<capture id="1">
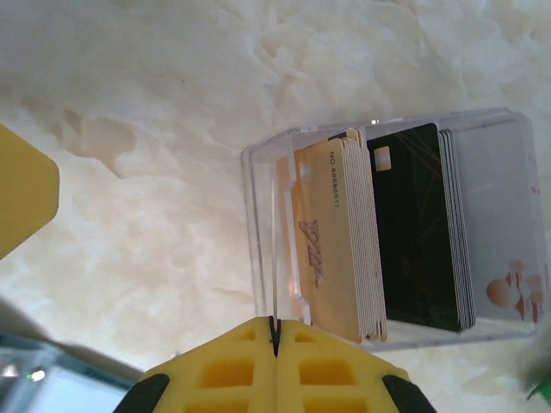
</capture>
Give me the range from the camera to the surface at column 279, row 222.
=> Approx. 7.7 inches
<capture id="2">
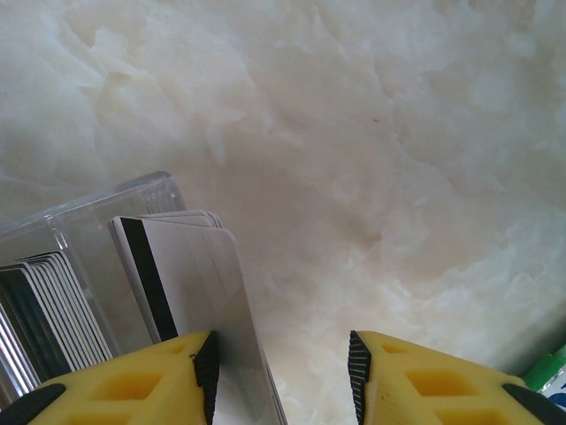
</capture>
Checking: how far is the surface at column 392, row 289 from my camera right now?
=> Approx. 7.1 inches
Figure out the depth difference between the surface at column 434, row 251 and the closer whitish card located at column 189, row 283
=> Approx. 3.8 inches
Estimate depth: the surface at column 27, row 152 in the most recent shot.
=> Approx. 5.4 inches
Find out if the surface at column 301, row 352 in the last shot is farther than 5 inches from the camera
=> Yes
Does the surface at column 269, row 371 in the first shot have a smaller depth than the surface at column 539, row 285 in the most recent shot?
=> Yes
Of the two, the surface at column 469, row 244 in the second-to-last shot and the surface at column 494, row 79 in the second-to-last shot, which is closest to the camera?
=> The surface at column 469, row 244 in the second-to-last shot
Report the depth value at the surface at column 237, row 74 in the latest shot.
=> Approx. 6.0 inches
